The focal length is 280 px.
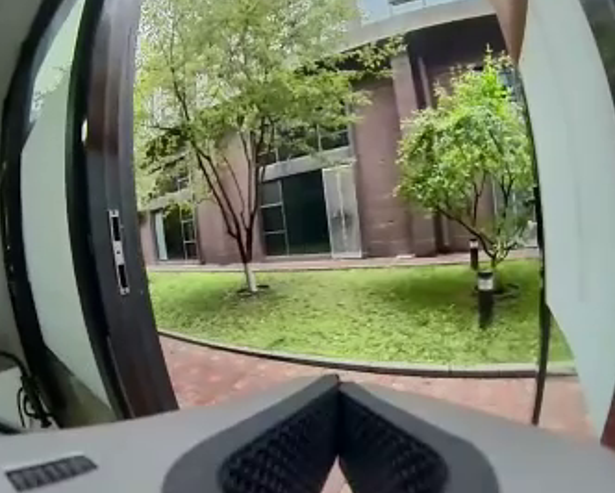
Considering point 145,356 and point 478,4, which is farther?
point 478,4

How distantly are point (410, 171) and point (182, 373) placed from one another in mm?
3313

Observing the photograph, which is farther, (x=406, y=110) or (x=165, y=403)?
(x=406, y=110)

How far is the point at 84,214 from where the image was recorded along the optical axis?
17.10 inches

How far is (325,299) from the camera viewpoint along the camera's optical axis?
394.6cm

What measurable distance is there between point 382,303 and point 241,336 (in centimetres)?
174.2

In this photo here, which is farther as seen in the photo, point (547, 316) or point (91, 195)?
point (547, 316)

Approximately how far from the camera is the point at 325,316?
3.272 meters

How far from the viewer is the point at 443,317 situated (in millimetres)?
2577

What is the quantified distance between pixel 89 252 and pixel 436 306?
317.8cm

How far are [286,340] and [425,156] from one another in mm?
2625

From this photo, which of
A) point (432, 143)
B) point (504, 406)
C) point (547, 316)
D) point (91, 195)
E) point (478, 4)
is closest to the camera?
point (91, 195)

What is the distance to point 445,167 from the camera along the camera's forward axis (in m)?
2.653

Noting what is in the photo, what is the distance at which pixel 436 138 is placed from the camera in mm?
2895

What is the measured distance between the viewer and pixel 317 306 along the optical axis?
3.644 meters

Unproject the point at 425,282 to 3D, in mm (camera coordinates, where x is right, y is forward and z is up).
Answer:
(1782, 3962, -563)

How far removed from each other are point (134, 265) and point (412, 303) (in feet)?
10.500

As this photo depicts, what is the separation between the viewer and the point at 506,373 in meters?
1.458

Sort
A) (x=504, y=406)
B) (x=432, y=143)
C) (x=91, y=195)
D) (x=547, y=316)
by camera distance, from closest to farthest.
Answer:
(x=91, y=195) → (x=547, y=316) → (x=504, y=406) → (x=432, y=143)

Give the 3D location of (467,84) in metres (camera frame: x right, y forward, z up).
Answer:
(1.788, 2.538, 1.847)

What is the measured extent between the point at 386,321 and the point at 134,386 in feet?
8.704

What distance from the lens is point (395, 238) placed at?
21.948 ft

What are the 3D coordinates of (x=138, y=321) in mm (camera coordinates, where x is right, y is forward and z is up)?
(-343, 514, -152)
